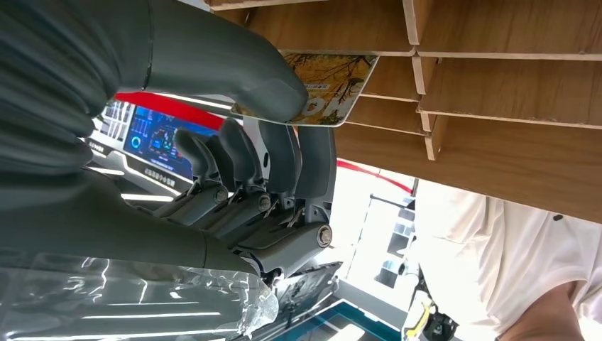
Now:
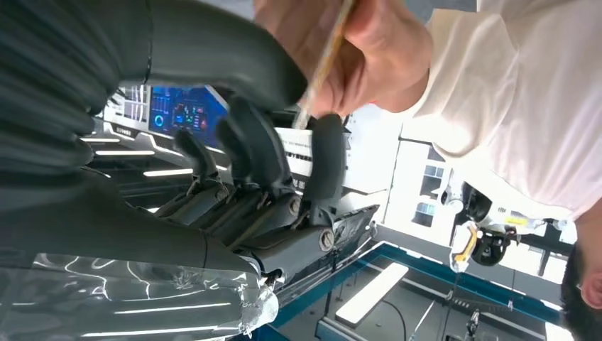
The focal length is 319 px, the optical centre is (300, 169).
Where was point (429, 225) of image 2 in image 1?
[392, 285]
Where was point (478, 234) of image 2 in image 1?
[431, 310]
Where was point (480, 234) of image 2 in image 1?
[433, 310]
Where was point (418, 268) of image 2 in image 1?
[374, 332]
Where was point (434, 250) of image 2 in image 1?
[392, 314]
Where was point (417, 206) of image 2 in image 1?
[383, 263]
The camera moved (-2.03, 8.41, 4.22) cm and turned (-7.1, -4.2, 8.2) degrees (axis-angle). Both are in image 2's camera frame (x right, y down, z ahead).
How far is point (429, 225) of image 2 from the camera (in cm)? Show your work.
Same point in image 1: (392, 285)
Lens distortion: small
With the camera's turn undone = (392, 285) rotated by (7.1, 4.2, -8.2) degrees = (427, 229)
Disparity in y = 229 - 225 = 4 px, too small to triangulate
Depth by eye: about 398.9 cm
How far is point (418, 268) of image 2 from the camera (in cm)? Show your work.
Same point in image 1: (374, 332)
Lens distortion: small
With the camera's turn undone = (374, 332) rotated by (7.1, 4.2, -8.2) degrees = (414, 275)
Disparity in y = 275 - 268 = 7 px, too small to triangulate
Depth by eye: about 302.2 cm
